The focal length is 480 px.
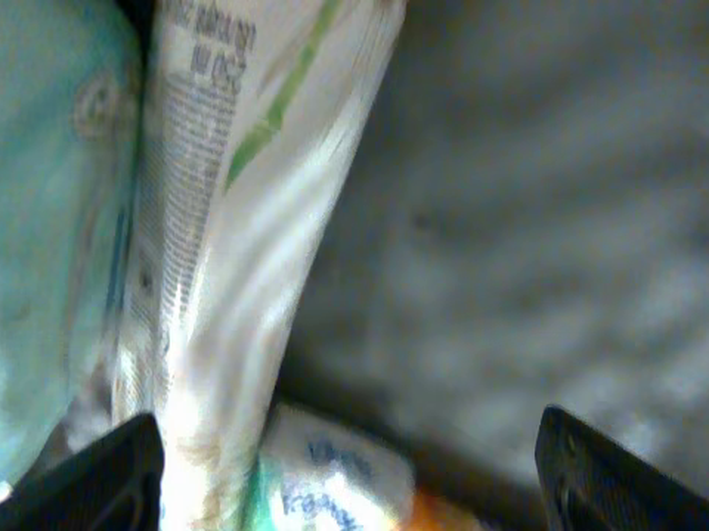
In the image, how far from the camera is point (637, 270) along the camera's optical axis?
0.464 feet

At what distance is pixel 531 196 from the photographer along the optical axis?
0.140m

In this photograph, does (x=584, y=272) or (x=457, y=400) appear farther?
(x=457, y=400)

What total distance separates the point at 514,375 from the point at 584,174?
0.226ft

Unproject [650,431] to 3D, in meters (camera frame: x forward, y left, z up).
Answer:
(0.158, -0.098, -0.055)

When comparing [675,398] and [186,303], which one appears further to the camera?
[675,398]

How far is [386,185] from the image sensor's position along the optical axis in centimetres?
14.6

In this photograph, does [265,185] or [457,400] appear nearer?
[265,185]

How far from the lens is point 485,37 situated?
0.127 m

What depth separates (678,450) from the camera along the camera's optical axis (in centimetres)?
15.8

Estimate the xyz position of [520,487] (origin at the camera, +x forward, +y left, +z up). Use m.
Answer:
(0.176, -0.062, -0.082)

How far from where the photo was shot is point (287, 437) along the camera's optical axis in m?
0.172

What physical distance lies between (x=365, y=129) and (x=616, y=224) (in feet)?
0.256

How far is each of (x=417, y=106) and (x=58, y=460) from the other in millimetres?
216

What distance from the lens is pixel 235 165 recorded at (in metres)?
0.110

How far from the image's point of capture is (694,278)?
0.452 feet

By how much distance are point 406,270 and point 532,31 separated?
0.248 feet
